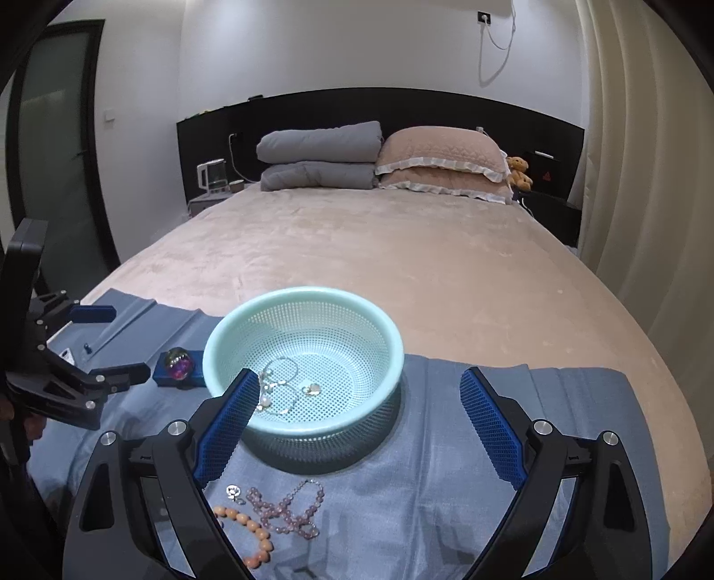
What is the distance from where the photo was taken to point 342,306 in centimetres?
34.5

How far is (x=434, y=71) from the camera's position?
115.5 cm

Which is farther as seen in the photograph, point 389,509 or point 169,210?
point 169,210

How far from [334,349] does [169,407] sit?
0.780ft

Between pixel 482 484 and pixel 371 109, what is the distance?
1706 mm

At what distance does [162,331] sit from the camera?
383 millimetres

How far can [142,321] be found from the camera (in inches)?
15.84

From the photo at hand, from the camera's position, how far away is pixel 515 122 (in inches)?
46.18

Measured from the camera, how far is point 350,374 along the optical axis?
0.33m

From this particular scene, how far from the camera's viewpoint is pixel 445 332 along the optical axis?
0.39 meters

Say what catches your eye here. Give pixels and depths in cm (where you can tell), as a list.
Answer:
- mint-green perforated basket (223,344): 27.4 cm
- blue-grey cloth (446,491): 20.2 cm
- orange bead strand (254,528)
- pink bead necklace (286,509)

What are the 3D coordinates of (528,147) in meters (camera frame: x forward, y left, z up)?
(1.229, -1.034, 0.897)

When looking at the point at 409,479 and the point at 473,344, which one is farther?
the point at 473,344

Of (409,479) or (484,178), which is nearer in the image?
(409,479)

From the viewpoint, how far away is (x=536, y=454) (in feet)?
0.20

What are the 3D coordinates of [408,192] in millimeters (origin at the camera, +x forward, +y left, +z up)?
(1169, -239, 473)

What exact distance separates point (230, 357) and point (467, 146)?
129.6 centimetres

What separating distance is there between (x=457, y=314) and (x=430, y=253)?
0.23 meters
